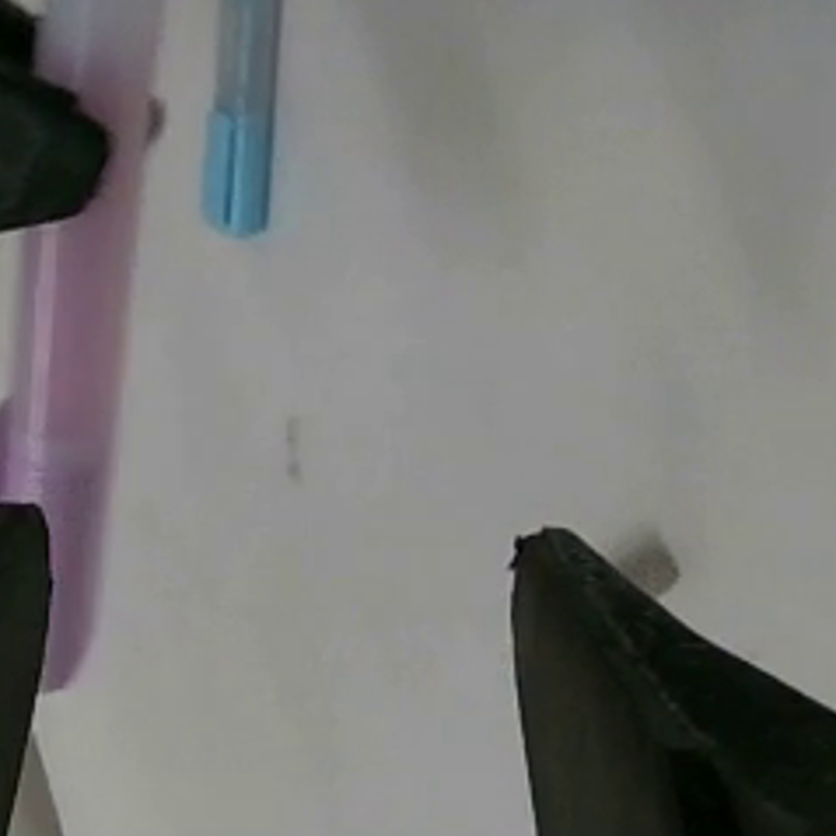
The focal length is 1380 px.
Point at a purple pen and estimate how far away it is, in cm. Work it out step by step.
Location: (92, 47)
Opposite edges: (19, 293), (126, 306)
Size in the image = √((126 − 19)² + (306 − 293)²) = 108 px
Actual size ≈ 1.5 cm
Distance = focal length × actual size ÷ size in the image = 1380 × 1.5 ÷ 108 = 19.2 cm
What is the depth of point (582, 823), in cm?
10.8
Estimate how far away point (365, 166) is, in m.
0.450
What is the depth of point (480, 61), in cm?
40.3
